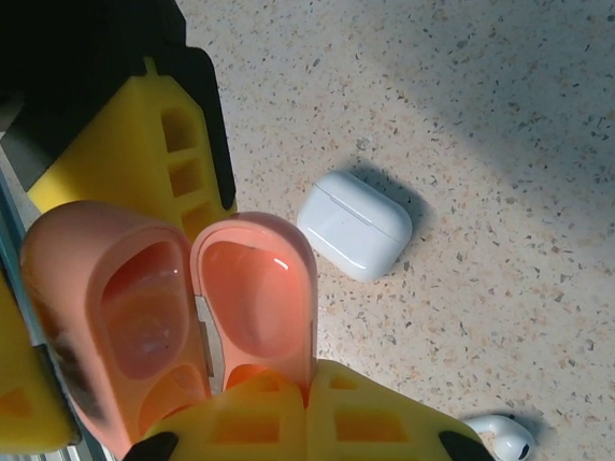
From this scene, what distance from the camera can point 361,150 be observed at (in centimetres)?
23.8

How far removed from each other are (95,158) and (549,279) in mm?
185

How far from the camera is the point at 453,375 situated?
0.201 metres

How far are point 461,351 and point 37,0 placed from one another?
0.664 feet

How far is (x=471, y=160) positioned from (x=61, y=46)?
180mm

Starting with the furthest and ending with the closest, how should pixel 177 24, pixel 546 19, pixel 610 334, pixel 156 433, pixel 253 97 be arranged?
pixel 253 97 > pixel 546 19 > pixel 610 334 > pixel 177 24 > pixel 156 433

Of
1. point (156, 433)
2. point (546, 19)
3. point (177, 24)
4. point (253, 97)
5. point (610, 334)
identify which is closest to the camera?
point (156, 433)

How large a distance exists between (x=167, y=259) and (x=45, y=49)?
2.19 inches

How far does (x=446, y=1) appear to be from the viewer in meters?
0.224

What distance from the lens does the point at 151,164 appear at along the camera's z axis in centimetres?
8.7

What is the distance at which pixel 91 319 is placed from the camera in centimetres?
6.6

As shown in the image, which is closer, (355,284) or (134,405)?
(134,405)

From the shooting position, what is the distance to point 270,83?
274 mm

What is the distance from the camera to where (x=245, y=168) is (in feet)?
0.905

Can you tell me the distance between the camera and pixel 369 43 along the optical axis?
0.797 feet

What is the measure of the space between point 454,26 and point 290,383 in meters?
0.211

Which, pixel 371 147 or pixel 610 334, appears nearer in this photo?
pixel 610 334

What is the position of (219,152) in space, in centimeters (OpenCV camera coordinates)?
(-2.2, -2.0, 10.5)

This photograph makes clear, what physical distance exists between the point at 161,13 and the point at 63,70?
0.99 inches

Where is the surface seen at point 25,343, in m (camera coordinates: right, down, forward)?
(-0.044, 0.018, 0.065)

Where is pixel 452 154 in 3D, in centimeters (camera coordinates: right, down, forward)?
(7.3, -3.9, 21.4)

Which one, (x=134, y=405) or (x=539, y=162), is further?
(x=539, y=162)

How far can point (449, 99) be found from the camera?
0.217 m
